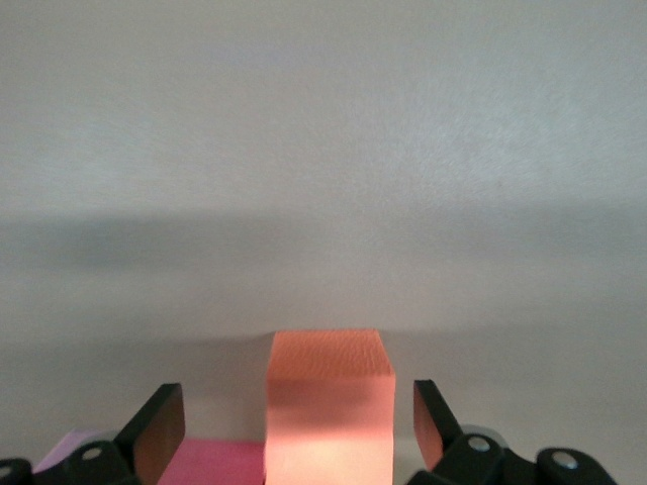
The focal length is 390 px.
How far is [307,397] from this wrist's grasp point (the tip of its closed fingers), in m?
0.01

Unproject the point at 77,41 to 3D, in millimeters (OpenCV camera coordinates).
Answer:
(-130, -106, 203)

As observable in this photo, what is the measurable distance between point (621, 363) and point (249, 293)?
0.23m

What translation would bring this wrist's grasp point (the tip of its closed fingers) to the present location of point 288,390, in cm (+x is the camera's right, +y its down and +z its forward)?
(-0.5, 0.4, 0.6)

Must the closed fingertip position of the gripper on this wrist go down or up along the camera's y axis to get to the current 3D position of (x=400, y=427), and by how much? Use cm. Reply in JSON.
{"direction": "down", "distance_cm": 5.2}

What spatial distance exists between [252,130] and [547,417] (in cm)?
24.6

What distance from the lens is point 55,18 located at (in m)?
0.20

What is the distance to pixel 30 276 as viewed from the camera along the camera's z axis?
0.22 m

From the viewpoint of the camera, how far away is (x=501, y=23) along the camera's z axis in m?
0.21

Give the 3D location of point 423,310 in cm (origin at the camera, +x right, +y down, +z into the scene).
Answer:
(5.6, 3.9, 22.6)

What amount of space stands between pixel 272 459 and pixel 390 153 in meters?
0.16

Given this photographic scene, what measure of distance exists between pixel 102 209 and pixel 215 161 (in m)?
0.07

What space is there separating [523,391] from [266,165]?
0.20m

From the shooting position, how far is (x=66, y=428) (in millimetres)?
232

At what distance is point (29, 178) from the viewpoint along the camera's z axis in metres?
0.21

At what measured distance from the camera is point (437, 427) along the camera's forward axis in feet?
0.38

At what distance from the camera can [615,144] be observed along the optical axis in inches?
8.55

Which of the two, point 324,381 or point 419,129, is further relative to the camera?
point 419,129

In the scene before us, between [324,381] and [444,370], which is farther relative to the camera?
[444,370]

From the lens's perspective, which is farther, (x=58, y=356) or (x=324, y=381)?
(x=58, y=356)

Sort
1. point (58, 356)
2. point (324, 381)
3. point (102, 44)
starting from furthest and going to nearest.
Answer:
point (58, 356)
point (102, 44)
point (324, 381)

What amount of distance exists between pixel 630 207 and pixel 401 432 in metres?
0.19

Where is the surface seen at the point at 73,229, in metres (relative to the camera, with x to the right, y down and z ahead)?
(-0.140, -0.008, 0.214)

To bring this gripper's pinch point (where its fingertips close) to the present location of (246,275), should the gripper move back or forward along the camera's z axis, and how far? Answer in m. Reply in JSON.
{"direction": "forward", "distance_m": 0.051}

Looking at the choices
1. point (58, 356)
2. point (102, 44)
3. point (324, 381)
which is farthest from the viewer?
point (58, 356)

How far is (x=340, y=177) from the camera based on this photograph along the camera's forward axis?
0.21m

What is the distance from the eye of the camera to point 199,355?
220 mm
